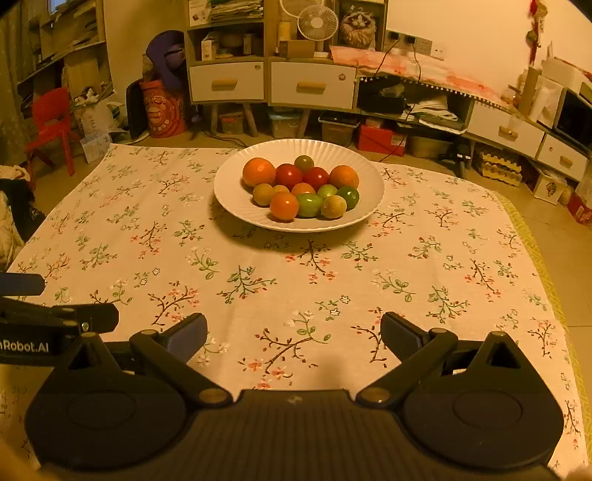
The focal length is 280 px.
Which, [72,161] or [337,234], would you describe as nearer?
[337,234]

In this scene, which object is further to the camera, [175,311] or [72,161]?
[72,161]

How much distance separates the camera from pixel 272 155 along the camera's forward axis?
381 millimetres

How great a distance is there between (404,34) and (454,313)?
1357mm

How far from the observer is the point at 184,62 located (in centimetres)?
102.0

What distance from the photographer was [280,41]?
0.920 metres

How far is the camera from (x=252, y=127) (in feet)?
4.016

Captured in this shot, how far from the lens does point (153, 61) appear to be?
96.5 centimetres

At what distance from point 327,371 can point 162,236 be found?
0.238 metres

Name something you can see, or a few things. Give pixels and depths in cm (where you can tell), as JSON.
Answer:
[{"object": "flowered tablecloth", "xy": [259, 281], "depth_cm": 26.1}, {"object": "red chair", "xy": [52, 126]}, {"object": "white ribbed plate", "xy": [237, 192], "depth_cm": 31.9}]

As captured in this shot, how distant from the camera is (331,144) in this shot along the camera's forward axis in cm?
38.7

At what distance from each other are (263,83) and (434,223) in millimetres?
1033

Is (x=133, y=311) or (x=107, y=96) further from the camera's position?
(x=107, y=96)

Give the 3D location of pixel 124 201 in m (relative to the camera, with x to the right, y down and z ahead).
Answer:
(-0.251, -0.074, 0.350)

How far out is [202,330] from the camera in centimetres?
11.7

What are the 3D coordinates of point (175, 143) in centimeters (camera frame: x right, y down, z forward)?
(-60.4, -54.9, 123.4)

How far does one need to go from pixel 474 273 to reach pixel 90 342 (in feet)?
1.098

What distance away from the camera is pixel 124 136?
4.145 feet
